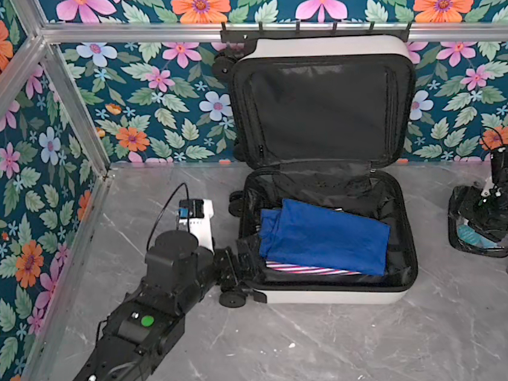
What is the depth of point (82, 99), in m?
1.09
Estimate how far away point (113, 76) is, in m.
1.04
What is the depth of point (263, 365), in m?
0.88
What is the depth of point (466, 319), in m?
0.94
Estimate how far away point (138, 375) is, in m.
0.52
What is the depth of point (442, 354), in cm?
89.4
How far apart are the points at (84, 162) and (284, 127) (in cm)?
57.3
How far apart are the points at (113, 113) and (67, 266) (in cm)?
39.5
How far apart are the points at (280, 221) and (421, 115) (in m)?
0.47
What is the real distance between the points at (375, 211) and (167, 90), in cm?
58.3
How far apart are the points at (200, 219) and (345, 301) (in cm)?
41.9
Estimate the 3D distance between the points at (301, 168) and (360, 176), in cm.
14.4
